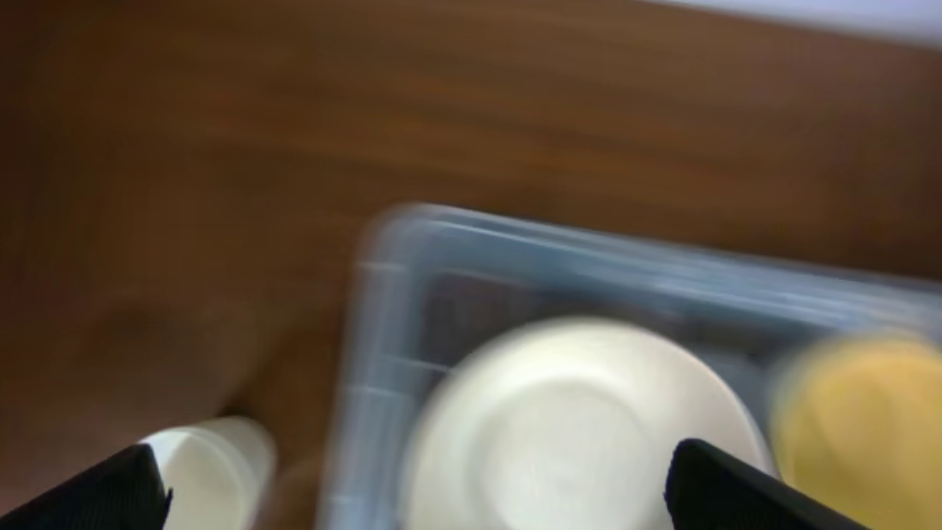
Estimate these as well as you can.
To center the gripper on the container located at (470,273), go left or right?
Right
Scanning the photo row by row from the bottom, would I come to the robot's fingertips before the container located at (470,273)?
Yes
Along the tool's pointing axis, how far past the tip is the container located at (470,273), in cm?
26.8 cm
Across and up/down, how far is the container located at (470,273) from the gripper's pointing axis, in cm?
Right: 3.3 cm, down: 8.7 cm
